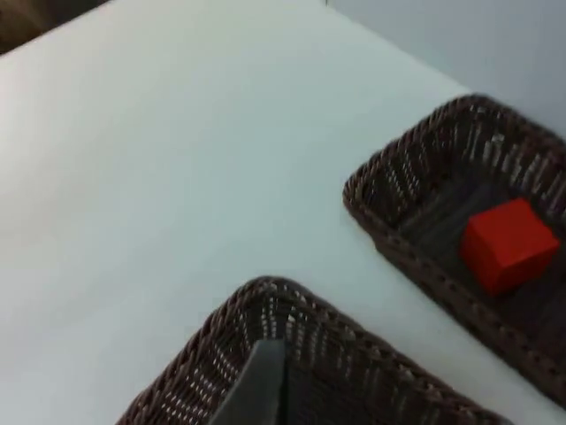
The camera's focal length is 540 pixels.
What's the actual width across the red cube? Approximately 69 mm.
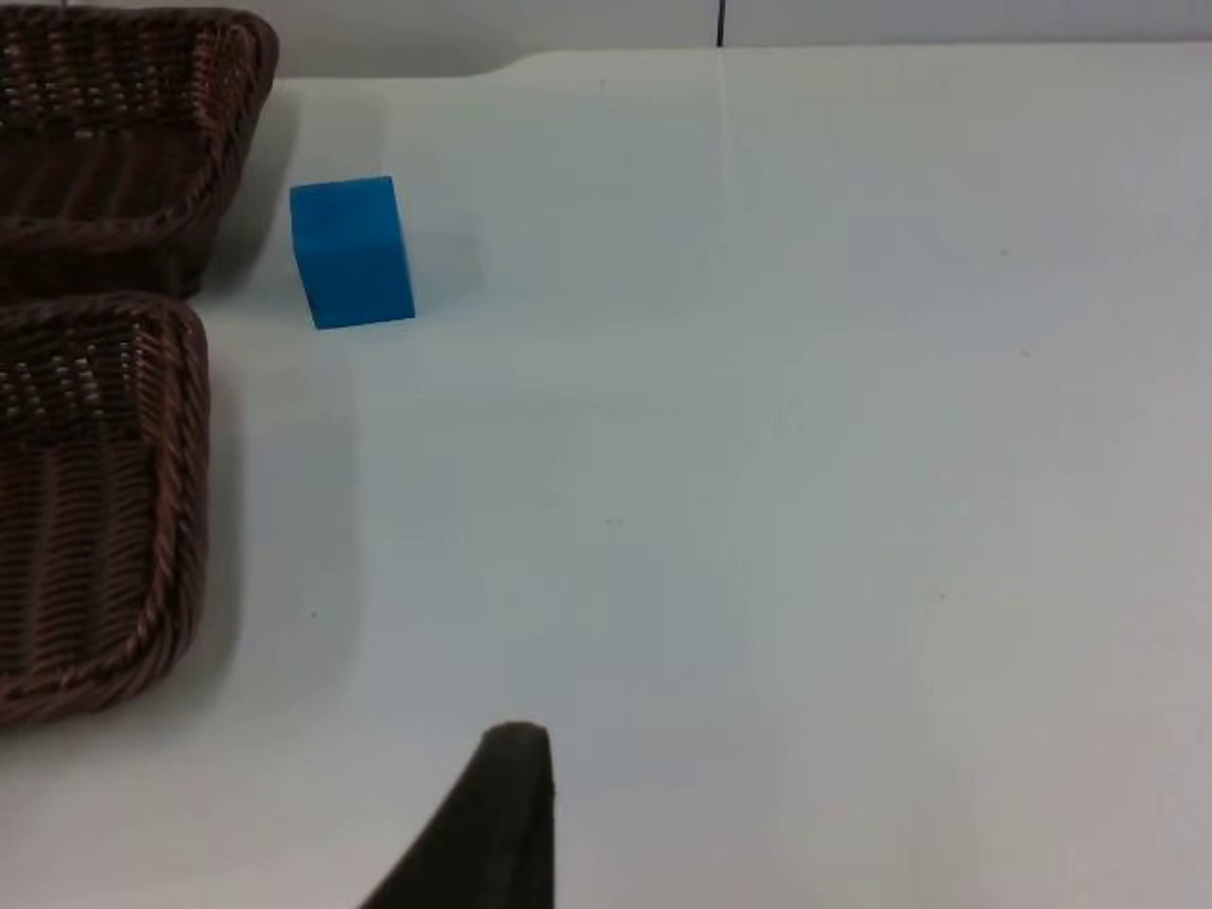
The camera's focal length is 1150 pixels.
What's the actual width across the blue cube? Approximately 48 mm.
